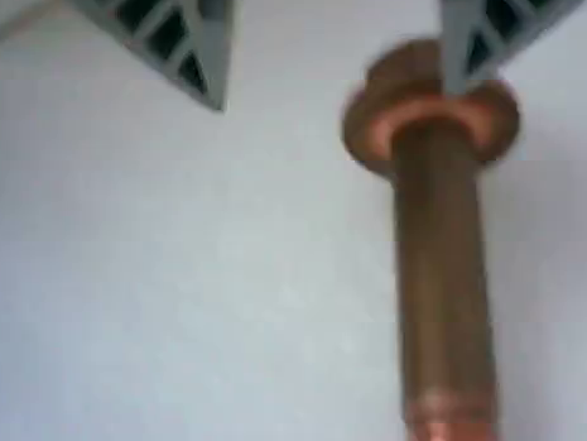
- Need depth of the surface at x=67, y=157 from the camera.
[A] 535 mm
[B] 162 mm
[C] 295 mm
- B
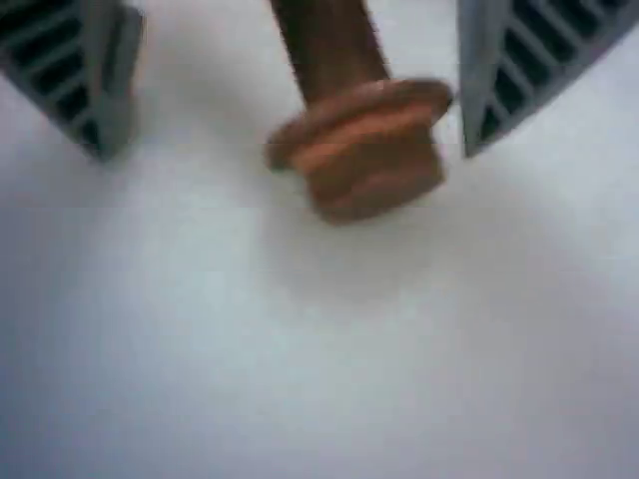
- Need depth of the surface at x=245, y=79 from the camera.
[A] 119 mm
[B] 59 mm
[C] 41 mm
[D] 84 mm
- A
